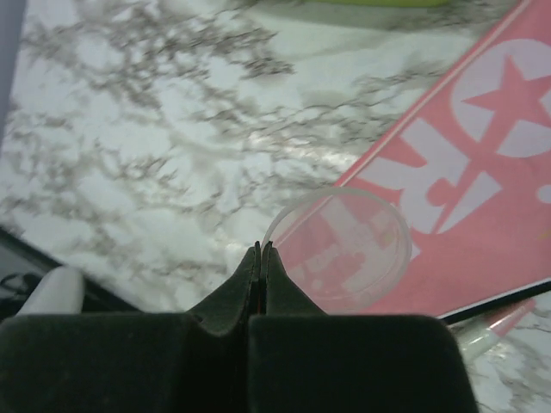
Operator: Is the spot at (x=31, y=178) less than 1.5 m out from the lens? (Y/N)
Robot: Y
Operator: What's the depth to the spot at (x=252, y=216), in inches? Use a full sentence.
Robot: From the viewpoint of this photo, the spot at (x=252, y=216) is 16.9 in away.
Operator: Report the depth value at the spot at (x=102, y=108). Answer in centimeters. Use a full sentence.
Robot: Seen from the camera, the spot at (x=102, y=108) lies at a depth of 53.1 cm.
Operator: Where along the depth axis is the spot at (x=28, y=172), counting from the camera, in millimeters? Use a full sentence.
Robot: From where the picture was taken, the spot at (x=28, y=172) is about 607 mm away.
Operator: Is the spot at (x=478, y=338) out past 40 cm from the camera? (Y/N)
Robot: N
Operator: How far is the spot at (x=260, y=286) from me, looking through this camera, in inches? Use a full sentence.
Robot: In camera coordinates, the spot at (x=260, y=286) has a depth of 4.0 in.
